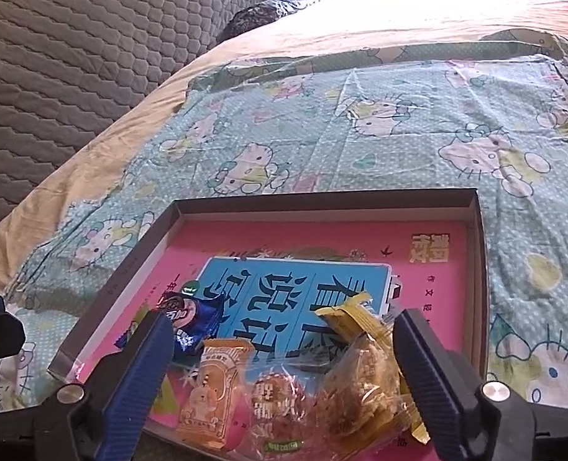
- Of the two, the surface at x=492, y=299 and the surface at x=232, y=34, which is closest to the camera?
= surface at x=492, y=299
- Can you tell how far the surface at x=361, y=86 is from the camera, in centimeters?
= 52.2
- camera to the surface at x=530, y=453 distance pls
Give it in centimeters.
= 5.3
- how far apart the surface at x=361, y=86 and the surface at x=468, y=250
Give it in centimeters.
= 34.7
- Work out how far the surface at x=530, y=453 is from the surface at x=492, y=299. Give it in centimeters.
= 19.8
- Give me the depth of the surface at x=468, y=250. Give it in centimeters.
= 25.8
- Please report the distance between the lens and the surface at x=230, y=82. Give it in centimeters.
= 69.7
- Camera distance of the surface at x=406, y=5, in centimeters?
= 83.9
